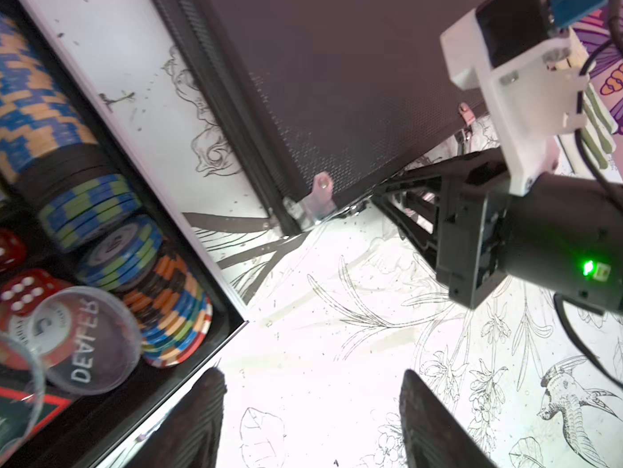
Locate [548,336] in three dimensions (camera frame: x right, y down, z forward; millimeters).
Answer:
(245, 98, 313)

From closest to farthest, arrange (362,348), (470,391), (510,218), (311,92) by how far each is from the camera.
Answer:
1. (510,218)
2. (311,92)
3. (362,348)
4. (470,391)

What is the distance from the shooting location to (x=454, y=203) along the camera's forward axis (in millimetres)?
160

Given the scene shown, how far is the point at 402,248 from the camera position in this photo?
0.252 metres

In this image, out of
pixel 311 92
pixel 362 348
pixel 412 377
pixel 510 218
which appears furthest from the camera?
pixel 362 348

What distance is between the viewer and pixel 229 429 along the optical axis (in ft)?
0.611

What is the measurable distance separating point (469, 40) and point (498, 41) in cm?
1.3

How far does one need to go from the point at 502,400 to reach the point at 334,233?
0.214 m

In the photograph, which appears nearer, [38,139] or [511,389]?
[38,139]

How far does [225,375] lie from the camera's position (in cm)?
18.8

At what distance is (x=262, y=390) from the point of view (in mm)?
195

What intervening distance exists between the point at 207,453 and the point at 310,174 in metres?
0.126

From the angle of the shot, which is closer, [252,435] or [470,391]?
[252,435]

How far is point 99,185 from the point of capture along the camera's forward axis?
0.451ft

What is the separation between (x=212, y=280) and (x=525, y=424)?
1.025ft

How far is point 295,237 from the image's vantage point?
0.215m

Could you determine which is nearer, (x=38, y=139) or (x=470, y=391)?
(x=38, y=139)

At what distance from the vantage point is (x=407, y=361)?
0.241m

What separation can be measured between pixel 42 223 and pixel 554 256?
239 mm

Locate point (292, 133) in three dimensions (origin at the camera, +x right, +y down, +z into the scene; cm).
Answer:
(-1.1, -5.5, 16.9)

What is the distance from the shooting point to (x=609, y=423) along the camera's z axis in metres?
0.335

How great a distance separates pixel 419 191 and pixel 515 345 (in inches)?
7.63

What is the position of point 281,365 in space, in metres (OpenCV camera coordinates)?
(-0.020, 0.080, 0.202)
